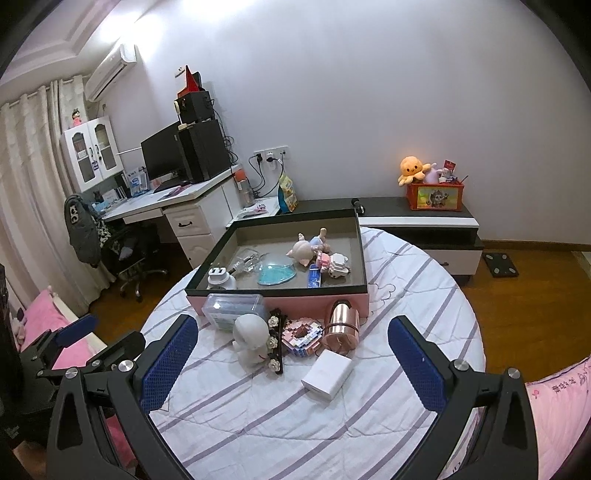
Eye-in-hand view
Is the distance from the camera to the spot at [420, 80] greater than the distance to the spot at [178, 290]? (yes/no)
yes
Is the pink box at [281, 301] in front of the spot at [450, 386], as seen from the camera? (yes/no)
no
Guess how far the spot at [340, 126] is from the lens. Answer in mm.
The spot at [340, 126] has a depth from the camera of 1189 millimetres.
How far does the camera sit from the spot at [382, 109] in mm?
Along the camera's viewing axis, the spot at [382, 109] is 1053 millimetres out.
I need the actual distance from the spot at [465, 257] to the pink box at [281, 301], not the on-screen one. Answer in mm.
The spot at [465, 257] and the pink box at [281, 301] are 1196 millimetres apart.
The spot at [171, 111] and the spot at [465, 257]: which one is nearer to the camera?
Of the spot at [171, 111] and the spot at [465, 257], the shallower in depth is the spot at [465, 257].
